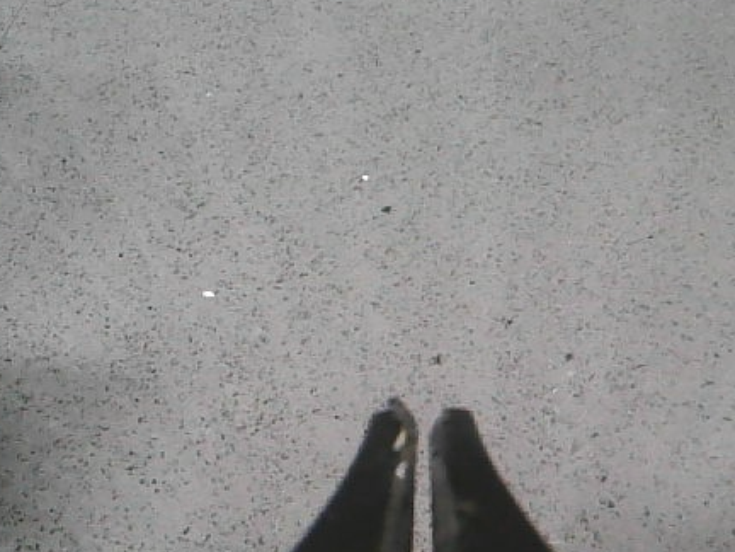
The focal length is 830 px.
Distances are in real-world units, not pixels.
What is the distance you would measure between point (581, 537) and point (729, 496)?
6.3 centimetres

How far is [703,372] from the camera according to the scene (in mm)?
368

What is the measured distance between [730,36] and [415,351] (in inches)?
10.91

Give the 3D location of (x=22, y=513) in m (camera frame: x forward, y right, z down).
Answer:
(0.372, -0.146, 0.101)

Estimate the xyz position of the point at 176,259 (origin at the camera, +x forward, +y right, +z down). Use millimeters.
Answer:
(439, -99, -9)

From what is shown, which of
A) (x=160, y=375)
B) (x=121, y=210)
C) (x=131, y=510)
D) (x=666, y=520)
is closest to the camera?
(x=666, y=520)

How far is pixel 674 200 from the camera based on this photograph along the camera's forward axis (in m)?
0.42

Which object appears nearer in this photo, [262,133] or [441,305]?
[441,305]

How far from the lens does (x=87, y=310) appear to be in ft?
1.40

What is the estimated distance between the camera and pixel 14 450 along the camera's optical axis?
39.0 cm

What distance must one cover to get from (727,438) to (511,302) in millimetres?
112

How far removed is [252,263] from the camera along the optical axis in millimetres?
432

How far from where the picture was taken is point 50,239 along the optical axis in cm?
45.6

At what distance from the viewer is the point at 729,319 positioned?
1.249 ft

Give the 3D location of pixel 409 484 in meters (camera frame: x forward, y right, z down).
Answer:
(0.093, 0.005, 0.023)

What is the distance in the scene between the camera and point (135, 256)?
44.3cm

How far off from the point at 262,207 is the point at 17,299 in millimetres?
130

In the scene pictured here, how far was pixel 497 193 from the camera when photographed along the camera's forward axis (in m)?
0.44

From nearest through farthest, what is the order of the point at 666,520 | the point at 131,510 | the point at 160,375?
1. the point at 666,520
2. the point at 131,510
3. the point at 160,375

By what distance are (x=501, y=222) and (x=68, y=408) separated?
22.6cm

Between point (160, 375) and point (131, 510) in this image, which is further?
point (160, 375)

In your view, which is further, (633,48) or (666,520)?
(633,48)

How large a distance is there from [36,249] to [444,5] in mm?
285
